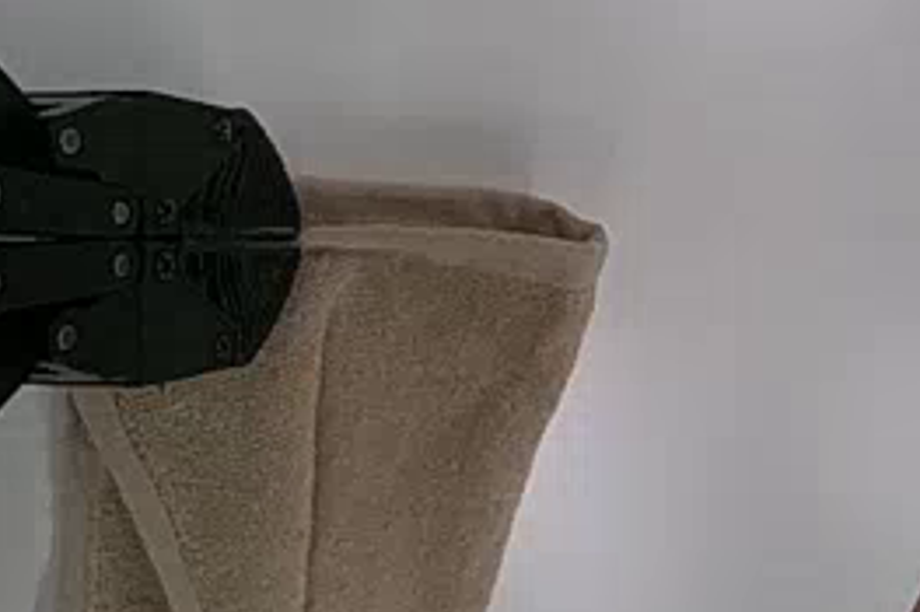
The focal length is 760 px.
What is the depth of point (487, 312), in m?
0.244
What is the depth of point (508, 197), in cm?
23.8
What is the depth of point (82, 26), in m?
0.177
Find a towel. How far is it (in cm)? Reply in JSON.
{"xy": [292, 491], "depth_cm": 24.0}
